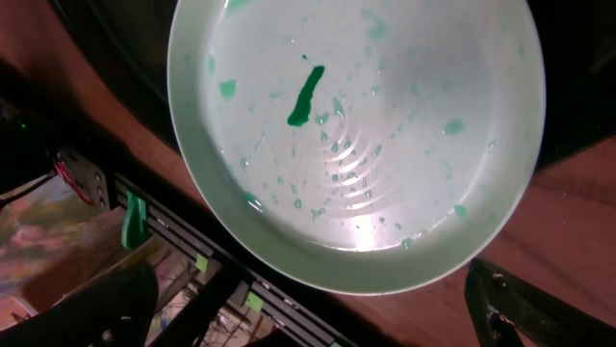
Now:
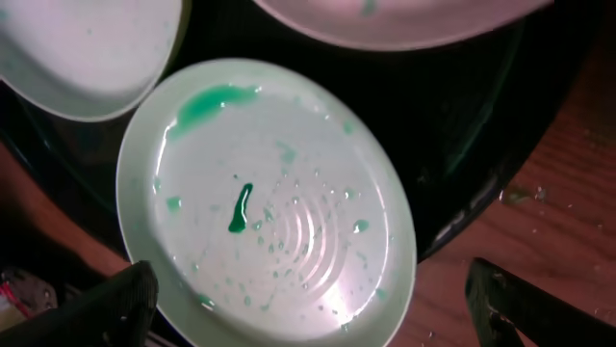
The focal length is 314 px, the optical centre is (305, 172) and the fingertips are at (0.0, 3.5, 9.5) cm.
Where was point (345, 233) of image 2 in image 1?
[431, 135]
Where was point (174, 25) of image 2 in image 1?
out of view
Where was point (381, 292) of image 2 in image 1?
[462, 209]
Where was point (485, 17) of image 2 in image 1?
out of view
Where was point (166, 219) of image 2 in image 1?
[218, 105]
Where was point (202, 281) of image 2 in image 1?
[251, 179]
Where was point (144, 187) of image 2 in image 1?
[197, 67]
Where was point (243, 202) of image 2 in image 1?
[309, 90]
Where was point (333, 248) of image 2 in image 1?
[412, 152]
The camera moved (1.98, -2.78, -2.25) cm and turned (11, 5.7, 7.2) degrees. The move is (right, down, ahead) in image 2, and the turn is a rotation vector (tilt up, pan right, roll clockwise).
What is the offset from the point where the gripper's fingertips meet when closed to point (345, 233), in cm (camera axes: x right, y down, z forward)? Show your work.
In image 1: (431, 135)
Lens distortion: small
With the camera's turn undone = (431, 135) rotated by (-11, -5.7, -7.2) degrees = (394, 183)
Disparity in y = 183 - 233 = -50 px
Pixels from centre = 183 - 172 = 11 px
Depth = (focal length × move down - pixels from centre × move ahead) / disparity = (314 × (-2.78) - 11 × (-2.25)) / (-50) = (-872.92 - (-24.75)) / (-50) = -848.17 / (-50) = 17.0 cm
Right of the camera = (x - centre x) × depth / focal length = (345 - 305) × 17.0 / 314 = 2.2 cm
Down from the camera = (y - centre y) × depth / focal length = (233 - 172) × 17.0 / 314 = 3.3 cm
From the fingertips = (right, down, depth) - fingertips = (2.2, 3.3, 17.0) - (0.0, 3.5, 9.5) = (2.2, -0.2, 7.5) cm
Is that point where the fingertips would close? no
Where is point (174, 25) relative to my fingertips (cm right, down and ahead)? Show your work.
In image 1: out of view, so can't triangulate
Depth ≈ 16.8 cm
Right of the camera = (x - centre x) × depth / focal length = (174 - 305) × 16.8 / 314 = -7.0 cm
Down from the camera = (y - centre y) × depth / focal length = (25 - 172) × 16.8 / 314 = -7.9 cm
From the fingertips = (right, down, depth) - fingertips = (-7.0, -7.9, 16.8) - (0.0, 3.5, 9.5) = (-7.0, -11.4, 7.3) cm
Is that point where the fingertips would close? no
